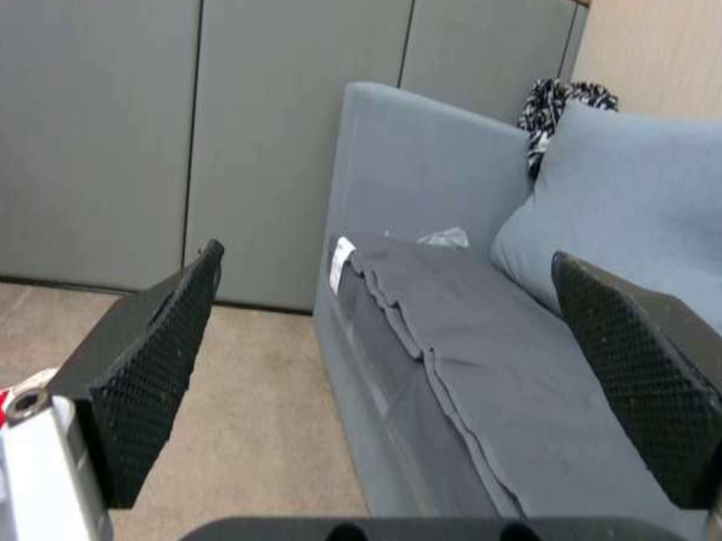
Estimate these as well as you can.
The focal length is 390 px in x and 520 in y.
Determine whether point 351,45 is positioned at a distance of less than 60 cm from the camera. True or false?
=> False
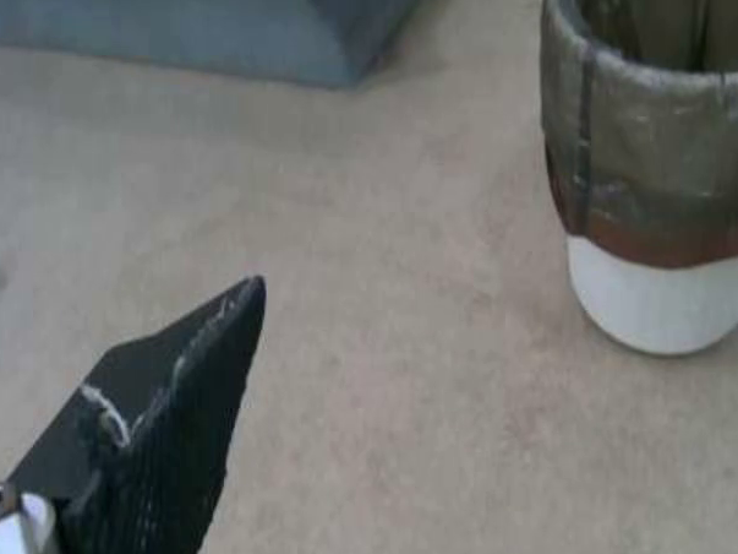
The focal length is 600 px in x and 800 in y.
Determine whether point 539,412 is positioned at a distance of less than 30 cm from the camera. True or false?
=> False
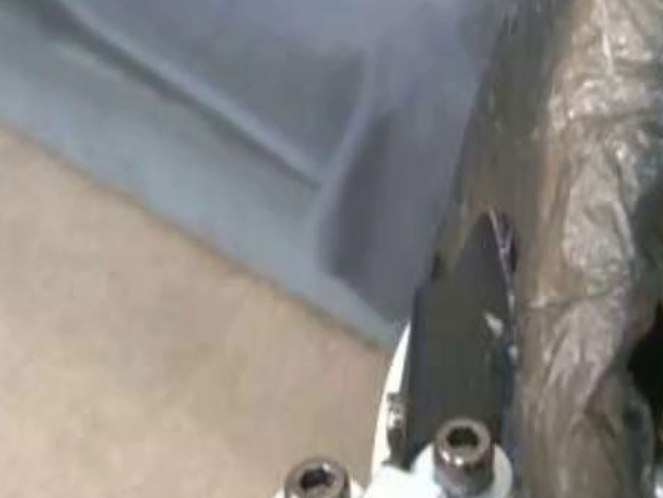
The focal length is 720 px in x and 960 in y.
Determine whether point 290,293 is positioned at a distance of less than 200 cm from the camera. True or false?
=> True
